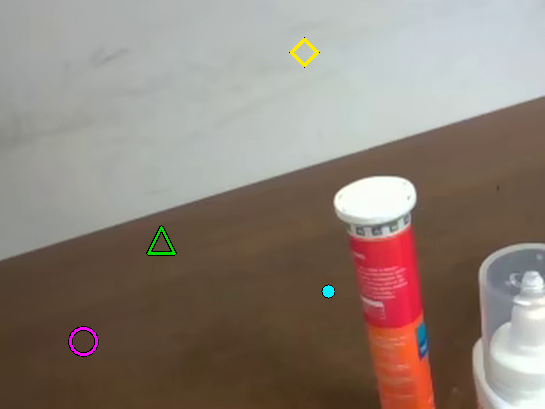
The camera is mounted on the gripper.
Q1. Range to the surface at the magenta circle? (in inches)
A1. 17.5 in.

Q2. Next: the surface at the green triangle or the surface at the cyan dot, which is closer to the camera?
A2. The surface at the cyan dot.

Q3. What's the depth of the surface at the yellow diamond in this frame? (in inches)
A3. 23.4 in.

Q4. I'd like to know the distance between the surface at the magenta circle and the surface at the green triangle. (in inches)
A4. 6.0 in.

